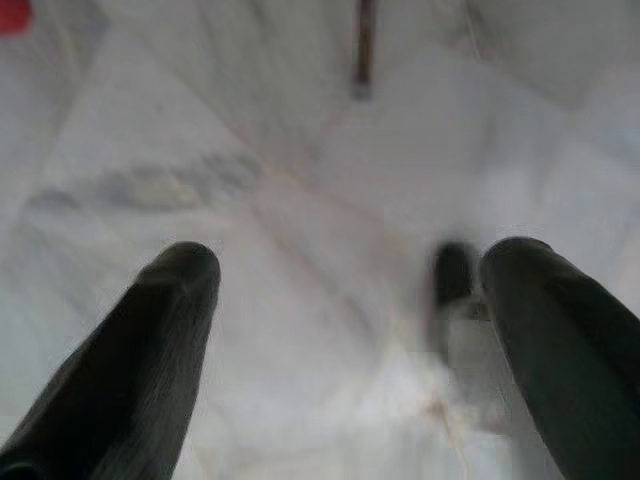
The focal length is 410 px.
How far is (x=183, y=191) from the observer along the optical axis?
0.648 meters

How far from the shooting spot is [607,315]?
67 mm

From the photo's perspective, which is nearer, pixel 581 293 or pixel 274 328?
pixel 581 293

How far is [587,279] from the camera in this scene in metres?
0.077

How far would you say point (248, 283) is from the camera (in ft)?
2.104

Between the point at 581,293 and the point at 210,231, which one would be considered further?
the point at 210,231

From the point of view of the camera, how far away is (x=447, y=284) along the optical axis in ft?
1.979

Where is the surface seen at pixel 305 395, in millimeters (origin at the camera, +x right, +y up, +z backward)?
(-29, -247, -647)

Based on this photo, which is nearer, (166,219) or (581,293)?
(581,293)

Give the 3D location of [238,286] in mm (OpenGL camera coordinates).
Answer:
(-134, -73, -644)

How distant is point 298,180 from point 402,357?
313mm

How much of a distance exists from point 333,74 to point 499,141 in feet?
0.859

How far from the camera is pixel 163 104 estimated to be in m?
0.649

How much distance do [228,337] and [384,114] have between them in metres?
0.419

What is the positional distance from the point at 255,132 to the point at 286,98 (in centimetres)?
7.0

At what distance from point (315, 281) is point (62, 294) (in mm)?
426

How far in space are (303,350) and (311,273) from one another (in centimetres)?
12.4

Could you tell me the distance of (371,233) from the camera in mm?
616

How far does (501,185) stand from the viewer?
589 millimetres

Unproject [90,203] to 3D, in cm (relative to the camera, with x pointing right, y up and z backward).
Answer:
(-38.7, 6.1, -67.3)

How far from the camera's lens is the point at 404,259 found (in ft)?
2.006
